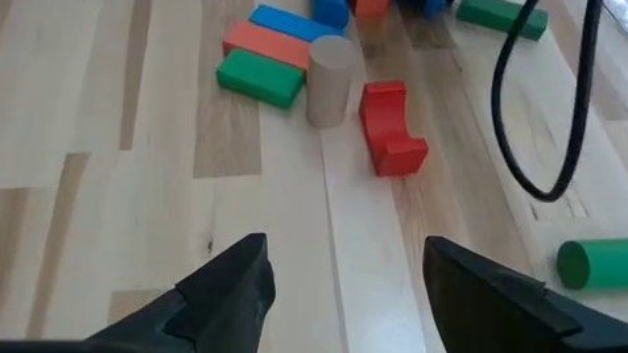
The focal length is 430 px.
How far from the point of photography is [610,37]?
0.385 m

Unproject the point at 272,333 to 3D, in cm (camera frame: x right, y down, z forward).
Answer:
(-2.3, 8.9, 23.9)

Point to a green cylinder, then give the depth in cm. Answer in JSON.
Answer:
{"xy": [626, 262], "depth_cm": 24.3}

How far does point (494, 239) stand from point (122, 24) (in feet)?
1.110

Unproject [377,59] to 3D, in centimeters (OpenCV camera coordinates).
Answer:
(5.3, -9.7, 35.5)

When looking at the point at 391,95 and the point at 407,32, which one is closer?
the point at 391,95

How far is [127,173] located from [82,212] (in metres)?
0.037

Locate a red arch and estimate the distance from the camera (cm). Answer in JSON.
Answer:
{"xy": [392, 131], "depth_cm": 30.6}

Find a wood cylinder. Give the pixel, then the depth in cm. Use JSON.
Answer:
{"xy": [329, 78], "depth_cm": 27.2}

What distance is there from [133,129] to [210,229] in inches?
3.93

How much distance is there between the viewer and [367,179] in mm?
295

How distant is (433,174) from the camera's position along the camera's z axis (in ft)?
0.985

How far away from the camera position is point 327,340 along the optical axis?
0.239 metres

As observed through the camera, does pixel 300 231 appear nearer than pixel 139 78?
Yes

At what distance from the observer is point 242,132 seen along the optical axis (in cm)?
30.9

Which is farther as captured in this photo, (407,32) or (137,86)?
(407,32)

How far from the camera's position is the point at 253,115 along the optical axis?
1.042 ft

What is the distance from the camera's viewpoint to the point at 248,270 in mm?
85

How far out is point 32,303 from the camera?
23.9 centimetres

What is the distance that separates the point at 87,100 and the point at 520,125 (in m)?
0.328
